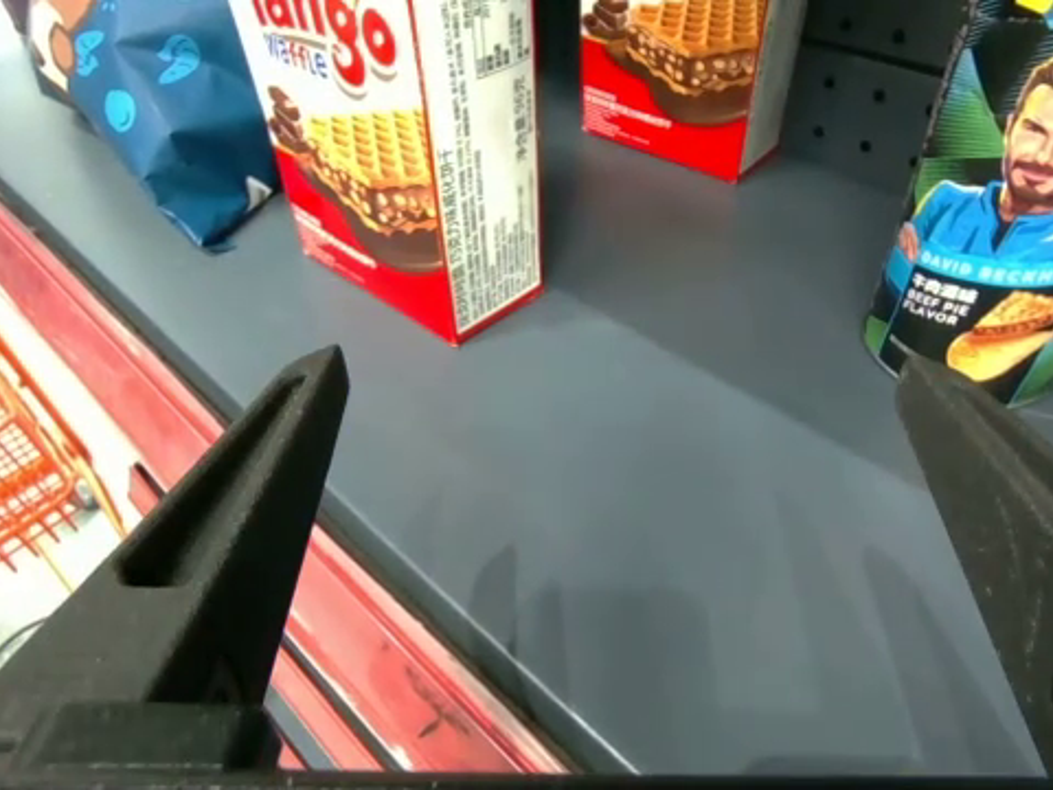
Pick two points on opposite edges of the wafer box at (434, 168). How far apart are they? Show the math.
Physical span ~ 10.7 cm
Opposite edges: (282, 173), (537, 165)
Span in pixels = sqrt((537 - 282)**2 + (173 - 165)**2) = 255 px
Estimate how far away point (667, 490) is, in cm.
24.0
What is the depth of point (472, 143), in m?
0.249
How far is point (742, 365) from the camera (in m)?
0.279
